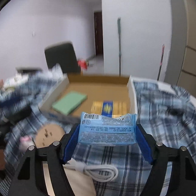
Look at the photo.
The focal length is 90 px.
When the light blue tissue pack seen at 107,128 and the spot at 123,67 are compared by distance to the camera, the closer is the light blue tissue pack seen at 107,128.
Along the camera's viewing axis, the cardboard box seen at 132,90 is 0.246 m out.
The spot at 90,66 sits 2.787 m from the camera.
The distance between the lens and the spot at 152,32 is 0.820 m.
Along the optical axis, the spot at 36,53 lies beyond the spot at 171,37 by 0.651 m.
In the real scene, the cardboard box seen at 132,90 and the light blue tissue pack seen at 107,128 are separated by 0.175 m, point to point.
